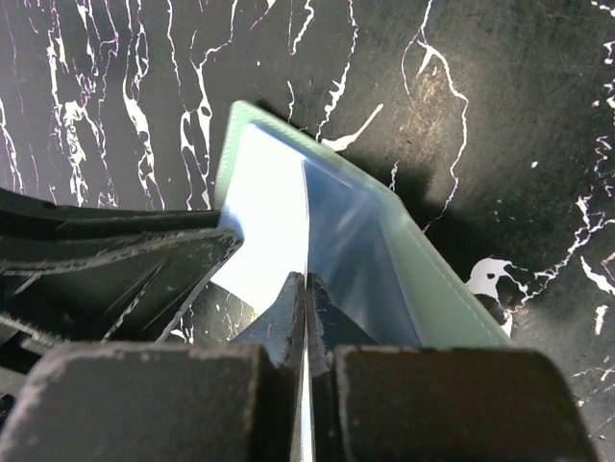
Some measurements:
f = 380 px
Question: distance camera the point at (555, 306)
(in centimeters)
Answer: Estimated at 12.7 cm.

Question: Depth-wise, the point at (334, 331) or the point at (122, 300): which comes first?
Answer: The point at (334, 331), by the look of it.

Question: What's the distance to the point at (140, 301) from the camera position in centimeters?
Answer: Close to 17.3 cm.

